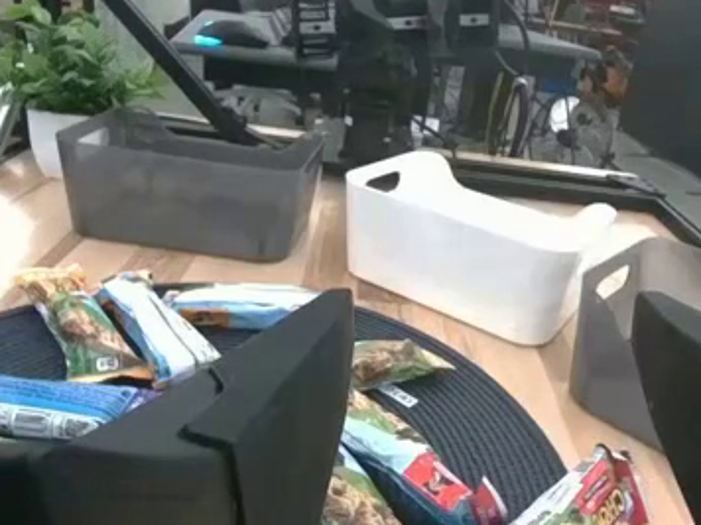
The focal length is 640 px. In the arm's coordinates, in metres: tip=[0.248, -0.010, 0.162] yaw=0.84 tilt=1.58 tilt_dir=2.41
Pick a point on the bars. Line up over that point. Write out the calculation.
Bars: at (101, 341)
Going straight down, the gripper lands: below the picture
Offset right in the picture ≈ -0.168 m
Offset up in the picture ≈ 0.215 m
Picture right, in the arm's axes = (cos(yaw), sin(yaw)) = (cos(0.84), sin(0.84)) = (0.667, 0.745)
Picture up, in the arm's axes = (-sin(yaw), cos(yaw)) = (-0.745, 0.667)
Move = offset right × picture right + offset up × picture up = -0.168 × (0.667, 0.745) + 0.215 × (-0.745, 0.667) = (-0.272, 0.018) m
New position = tip + move = (0.248, -0.010) + (-0.272, 0.018) = (-0.024, 0.008) m
Length of the move = √((-0.272)² + 0.018²) = 0.273 m
Lined up before the move (within 0.02 m)? 0.273 ≥ 0.02, so no
